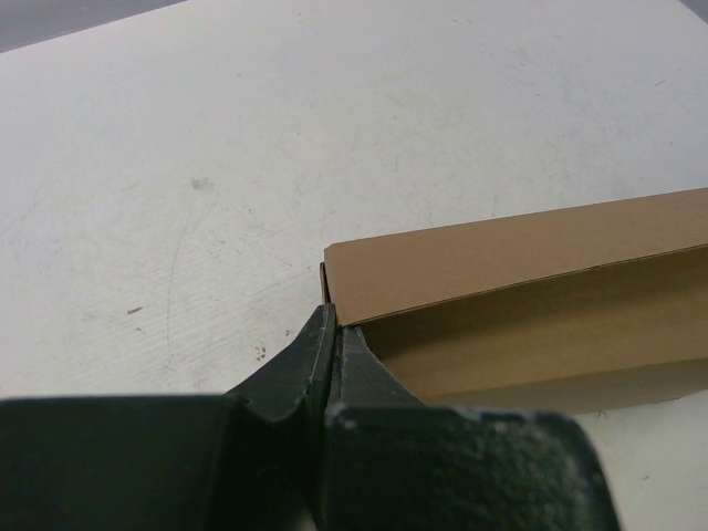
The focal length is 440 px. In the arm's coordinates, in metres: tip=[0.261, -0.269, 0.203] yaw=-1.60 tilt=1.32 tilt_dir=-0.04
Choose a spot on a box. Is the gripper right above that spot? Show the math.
Box: at (571, 310)
Going straight down, the gripper lands at: (336, 403)
Error right in the image ≈ 0.102 m
Error up in the image ≈ 0.019 m
Image right, in the arm's axes = (cos(yaw), sin(yaw)) = (cos(-1.60), sin(-1.60)) = (-0.029, -1.000)
Image up, in the arm's axes = (-sin(yaw), cos(yaw)) = (1.000, -0.029)
Move = error right * image right + error up * image up = 0.102 * (-0.029, -1.000) + 0.019 * (1.000, -0.029) = (0.016, -0.103) m
Target = tip + move = (0.261, -0.269) + (0.016, -0.103) = (0.277, -0.372) m
Length of the move = sqrt(0.016^2 + (-0.103)^2) = 0.104 m
Lined up (within 0.02 m)? 0.104 >= 0.02, so no
